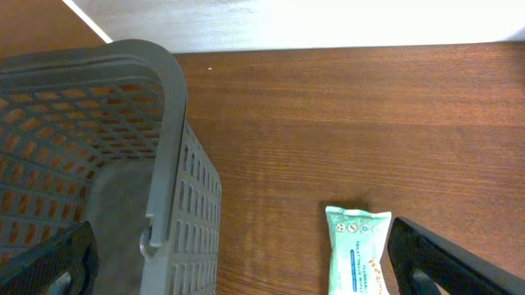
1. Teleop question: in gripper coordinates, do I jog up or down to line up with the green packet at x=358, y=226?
down
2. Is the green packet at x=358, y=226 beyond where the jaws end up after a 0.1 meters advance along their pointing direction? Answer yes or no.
yes
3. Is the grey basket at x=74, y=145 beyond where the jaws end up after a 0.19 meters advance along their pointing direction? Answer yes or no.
yes
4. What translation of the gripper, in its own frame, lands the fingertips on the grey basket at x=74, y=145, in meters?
left by 0.260 meters, down by 0.147 meters and forward by 0.326 meters
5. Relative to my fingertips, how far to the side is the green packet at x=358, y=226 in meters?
right by 0.152 meters
